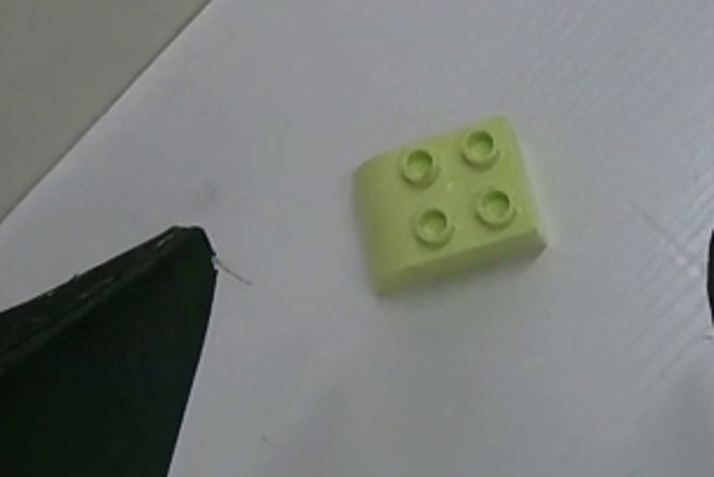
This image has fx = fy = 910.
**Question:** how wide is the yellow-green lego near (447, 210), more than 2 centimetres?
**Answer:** Yes.

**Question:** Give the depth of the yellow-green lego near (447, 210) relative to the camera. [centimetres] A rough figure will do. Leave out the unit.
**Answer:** 22

